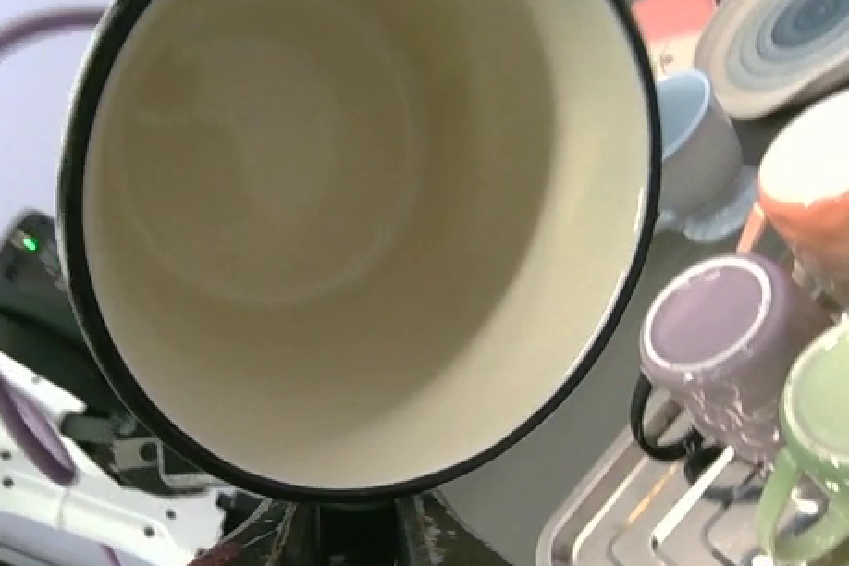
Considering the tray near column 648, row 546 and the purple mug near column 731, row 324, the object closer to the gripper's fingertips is the purple mug.
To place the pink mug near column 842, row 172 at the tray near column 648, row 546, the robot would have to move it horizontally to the left in the image.
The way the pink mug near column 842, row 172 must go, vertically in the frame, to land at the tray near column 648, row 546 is down.
